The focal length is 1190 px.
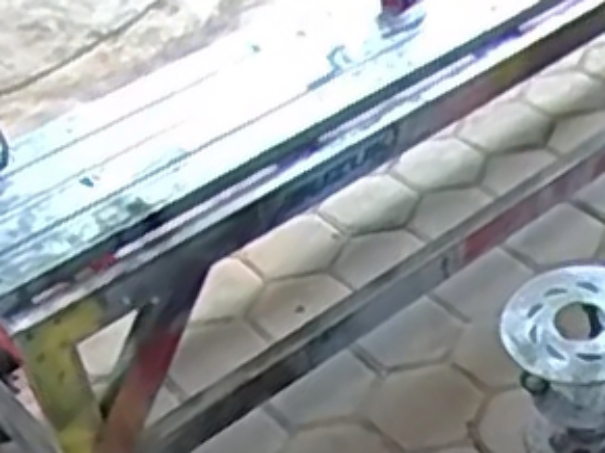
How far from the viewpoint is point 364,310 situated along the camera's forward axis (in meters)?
2.010

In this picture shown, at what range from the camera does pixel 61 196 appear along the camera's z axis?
5.575 ft

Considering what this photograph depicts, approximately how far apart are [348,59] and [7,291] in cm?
64.0

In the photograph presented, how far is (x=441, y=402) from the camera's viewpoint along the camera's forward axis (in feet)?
6.531

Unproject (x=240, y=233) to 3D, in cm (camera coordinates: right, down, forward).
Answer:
(-8.8, 1.1, 172.0)

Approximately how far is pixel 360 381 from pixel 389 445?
0.135m

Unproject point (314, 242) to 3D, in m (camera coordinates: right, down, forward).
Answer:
(0.025, 0.030, 2.309)

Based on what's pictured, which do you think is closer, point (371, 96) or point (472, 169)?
point (371, 96)

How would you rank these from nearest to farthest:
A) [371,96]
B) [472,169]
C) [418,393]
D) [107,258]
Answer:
[107,258] → [371,96] → [418,393] → [472,169]

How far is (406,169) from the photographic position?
7.751ft

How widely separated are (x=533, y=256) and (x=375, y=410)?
453mm

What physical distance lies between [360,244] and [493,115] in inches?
14.99

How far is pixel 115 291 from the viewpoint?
1.638 metres

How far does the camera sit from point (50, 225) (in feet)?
5.478

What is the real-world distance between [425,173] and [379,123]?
24.80 inches

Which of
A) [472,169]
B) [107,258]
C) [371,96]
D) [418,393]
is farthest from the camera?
[472,169]

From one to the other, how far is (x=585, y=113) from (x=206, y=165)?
1068 millimetres

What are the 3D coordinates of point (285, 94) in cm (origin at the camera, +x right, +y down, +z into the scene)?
(-2.4, -20.0, 182.7)

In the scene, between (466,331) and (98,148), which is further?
(466,331)

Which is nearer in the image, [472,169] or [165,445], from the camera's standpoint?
[165,445]

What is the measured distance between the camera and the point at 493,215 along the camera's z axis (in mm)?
2084

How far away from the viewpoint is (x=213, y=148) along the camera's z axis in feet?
5.833

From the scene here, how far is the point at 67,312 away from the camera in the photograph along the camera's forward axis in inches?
64.03
